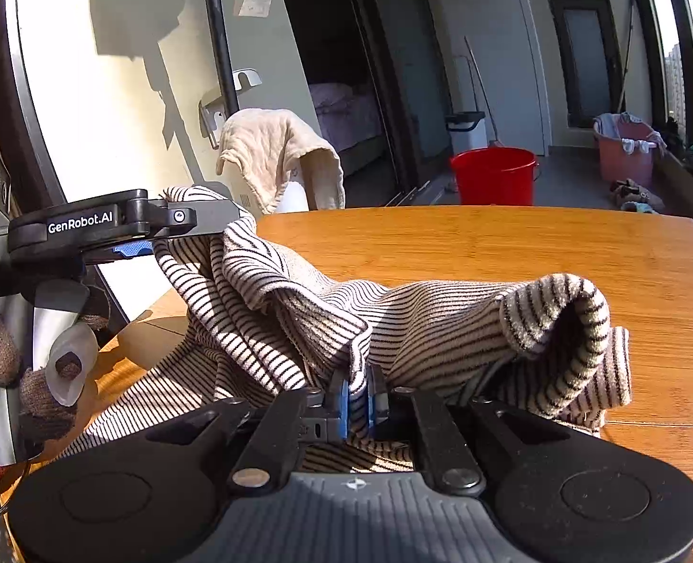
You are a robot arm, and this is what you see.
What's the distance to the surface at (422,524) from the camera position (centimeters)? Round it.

4 centimeters.

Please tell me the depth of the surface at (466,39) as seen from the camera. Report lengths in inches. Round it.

74 inches.

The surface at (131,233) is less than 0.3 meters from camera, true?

Yes.

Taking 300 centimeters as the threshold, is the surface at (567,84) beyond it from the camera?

No.

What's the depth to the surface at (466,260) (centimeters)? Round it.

30 centimeters.

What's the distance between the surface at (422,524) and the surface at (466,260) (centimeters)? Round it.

27 centimeters.

